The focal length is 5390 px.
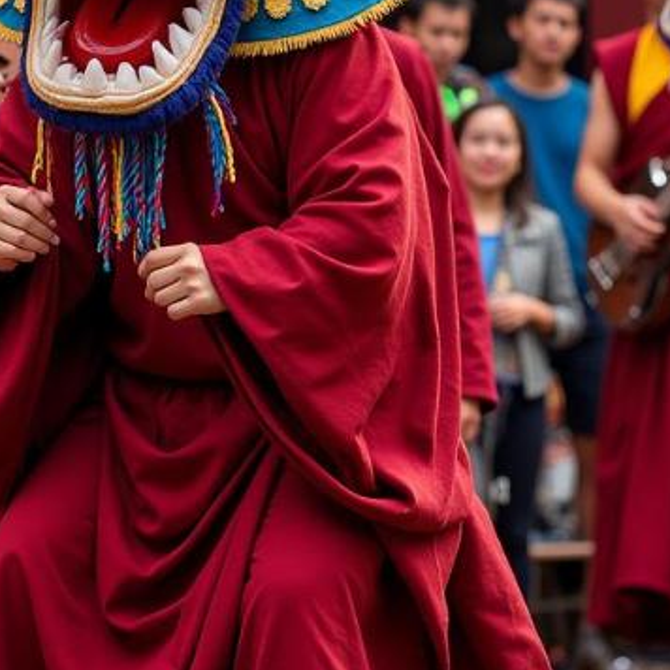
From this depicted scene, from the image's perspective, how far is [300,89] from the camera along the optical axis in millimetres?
7442

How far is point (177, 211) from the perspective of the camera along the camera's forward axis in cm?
747

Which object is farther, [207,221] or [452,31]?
[452,31]

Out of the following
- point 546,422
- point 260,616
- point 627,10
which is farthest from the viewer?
point 627,10

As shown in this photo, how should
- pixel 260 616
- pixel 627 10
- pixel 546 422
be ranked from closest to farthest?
pixel 260 616
pixel 546 422
pixel 627 10

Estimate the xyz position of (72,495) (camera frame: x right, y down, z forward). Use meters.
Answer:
(-0.36, 0.22, 7.49)

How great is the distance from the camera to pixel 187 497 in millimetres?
7339

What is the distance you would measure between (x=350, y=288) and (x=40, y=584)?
607 millimetres

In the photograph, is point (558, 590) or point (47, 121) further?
point (558, 590)

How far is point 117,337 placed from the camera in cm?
762

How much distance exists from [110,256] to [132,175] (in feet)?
0.51

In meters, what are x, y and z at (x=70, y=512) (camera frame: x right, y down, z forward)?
(-0.37, 0.25, 7.46)

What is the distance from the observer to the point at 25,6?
25.1 feet

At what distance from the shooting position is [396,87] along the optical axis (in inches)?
293

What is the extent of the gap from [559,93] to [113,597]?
9316 mm

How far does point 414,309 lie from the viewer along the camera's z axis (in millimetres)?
7443

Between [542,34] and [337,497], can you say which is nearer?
[337,497]

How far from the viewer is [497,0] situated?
23289 mm

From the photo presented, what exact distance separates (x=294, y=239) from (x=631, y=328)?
604 centimetres

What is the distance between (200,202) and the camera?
747 cm

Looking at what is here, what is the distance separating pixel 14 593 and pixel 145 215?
0.55 metres

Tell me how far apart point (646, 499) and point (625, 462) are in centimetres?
35

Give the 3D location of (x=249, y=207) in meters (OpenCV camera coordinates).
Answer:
(-0.12, -0.18, 7.44)
